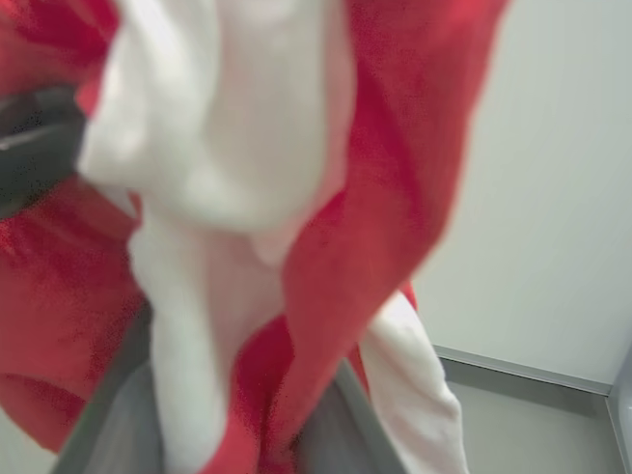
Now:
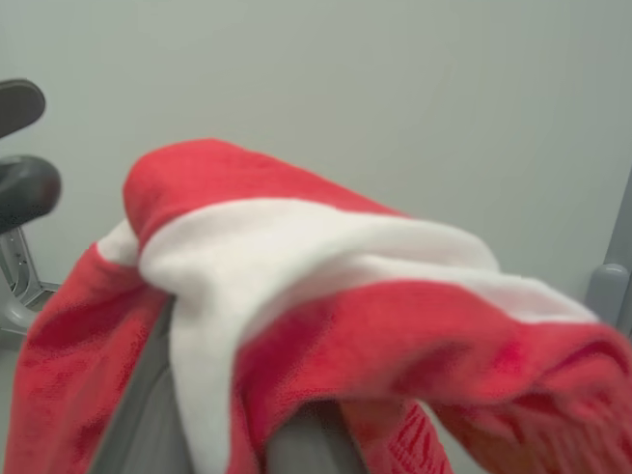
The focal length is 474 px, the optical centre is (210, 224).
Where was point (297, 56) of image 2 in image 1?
hidden
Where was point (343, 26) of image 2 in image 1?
hidden
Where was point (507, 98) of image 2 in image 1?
[579, 110]
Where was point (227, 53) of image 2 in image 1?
hidden
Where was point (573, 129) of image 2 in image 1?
out of view
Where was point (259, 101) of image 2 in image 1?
hidden
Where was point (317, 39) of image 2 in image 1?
hidden
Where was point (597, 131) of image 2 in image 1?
out of view
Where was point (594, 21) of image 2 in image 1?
out of view
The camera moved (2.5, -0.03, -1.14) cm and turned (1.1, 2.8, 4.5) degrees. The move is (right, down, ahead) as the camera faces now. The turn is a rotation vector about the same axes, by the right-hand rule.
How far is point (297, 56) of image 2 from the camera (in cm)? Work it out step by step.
In image 1: hidden, so can't triangulate
Depth by eye ~ 59.9 cm
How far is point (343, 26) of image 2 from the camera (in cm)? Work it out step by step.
In image 1: hidden, so can't triangulate
Depth by eye ~ 56.4 cm
